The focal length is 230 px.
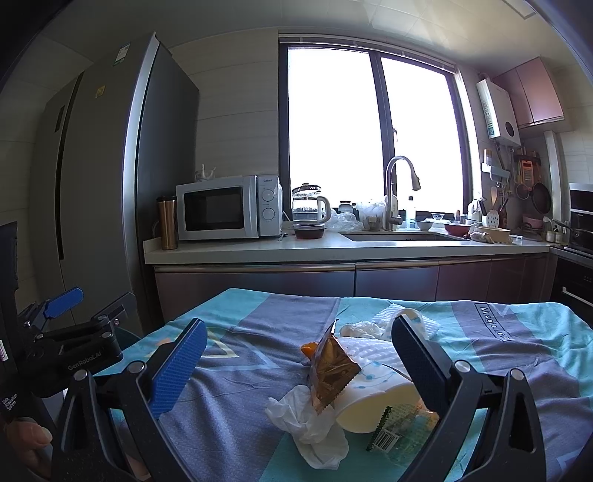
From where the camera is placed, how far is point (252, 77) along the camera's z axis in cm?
105.5

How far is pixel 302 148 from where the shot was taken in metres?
1.291

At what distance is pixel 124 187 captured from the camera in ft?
1.868

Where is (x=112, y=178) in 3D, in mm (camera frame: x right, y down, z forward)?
(-635, -267, 548)

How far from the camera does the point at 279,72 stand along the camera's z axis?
113.4cm

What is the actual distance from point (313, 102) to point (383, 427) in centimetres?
157.2

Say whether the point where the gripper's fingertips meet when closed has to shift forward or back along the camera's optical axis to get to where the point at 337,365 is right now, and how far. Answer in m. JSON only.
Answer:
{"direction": "forward", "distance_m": 0.063}

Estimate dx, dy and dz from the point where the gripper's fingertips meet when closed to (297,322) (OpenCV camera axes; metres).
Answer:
(-0.003, 0.086, 0.283)

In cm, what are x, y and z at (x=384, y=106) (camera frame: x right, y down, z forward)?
(58.2, -101.7, 121.7)

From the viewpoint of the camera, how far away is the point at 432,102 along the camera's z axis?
1.211 m

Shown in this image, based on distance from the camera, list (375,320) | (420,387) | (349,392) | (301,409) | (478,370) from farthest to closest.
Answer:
(375,320)
(478,370)
(301,409)
(349,392)
(420,387)

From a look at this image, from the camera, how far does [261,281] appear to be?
0.721 m

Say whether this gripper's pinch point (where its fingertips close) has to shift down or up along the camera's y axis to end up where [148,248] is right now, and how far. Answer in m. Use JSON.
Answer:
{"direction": "up", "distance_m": 0.065}

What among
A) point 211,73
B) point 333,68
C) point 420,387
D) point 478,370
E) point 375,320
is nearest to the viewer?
point 420,387

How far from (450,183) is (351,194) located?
0.809 meters

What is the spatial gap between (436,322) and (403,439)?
255mm

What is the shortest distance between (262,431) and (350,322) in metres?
0.271

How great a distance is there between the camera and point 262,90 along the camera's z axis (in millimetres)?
1082

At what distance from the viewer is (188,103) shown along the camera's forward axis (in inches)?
36.72

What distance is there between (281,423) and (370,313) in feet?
0.998

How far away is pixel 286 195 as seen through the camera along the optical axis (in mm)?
1246

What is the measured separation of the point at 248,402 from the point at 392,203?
121.6 cm

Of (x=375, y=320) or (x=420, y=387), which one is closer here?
(x=420, y=387)

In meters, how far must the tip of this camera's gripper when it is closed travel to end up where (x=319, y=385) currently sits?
0.107

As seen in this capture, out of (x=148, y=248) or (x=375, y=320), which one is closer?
(x=375, y=320)

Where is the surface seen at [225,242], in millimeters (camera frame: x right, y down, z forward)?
(-279, -54, 844)

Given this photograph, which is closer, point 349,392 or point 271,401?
point 349,392
